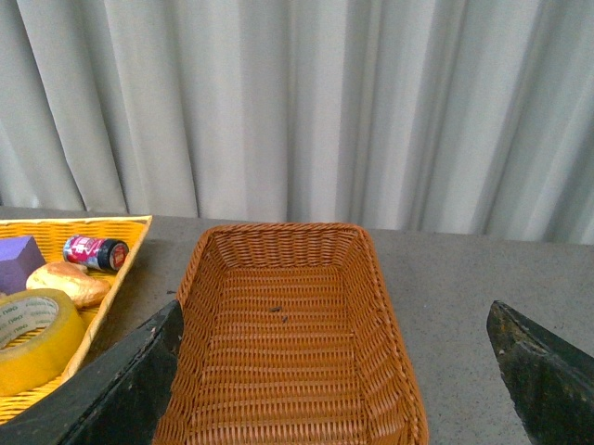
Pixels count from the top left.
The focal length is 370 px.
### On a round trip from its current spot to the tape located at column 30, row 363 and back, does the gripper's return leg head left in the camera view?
no

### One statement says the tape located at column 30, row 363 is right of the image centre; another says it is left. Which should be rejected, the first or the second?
the first

